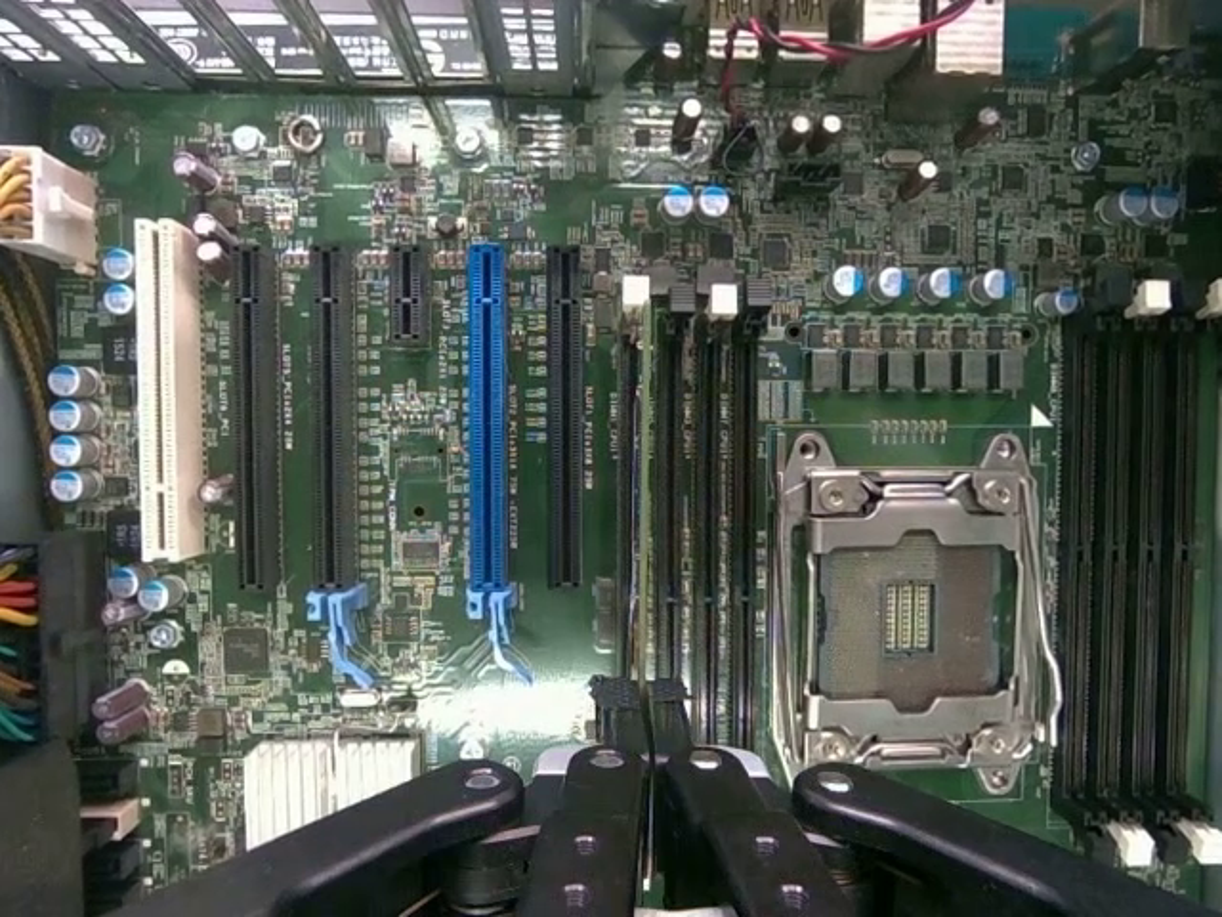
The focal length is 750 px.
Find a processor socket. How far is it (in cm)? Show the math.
Location: (909, 648)
Opposite edges: (913, 765), (918, 469)
Size in pixels = √((918 − 913)² + (765 − 469)²) = 296 px
Physical size ≈ 8.3 cm
Depth = focal length × physical size / size in pixels = 750 × 8.3 / 296 = 21.0 cm
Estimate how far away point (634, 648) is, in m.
0.21
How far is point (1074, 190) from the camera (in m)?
0.21
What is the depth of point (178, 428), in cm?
19.1
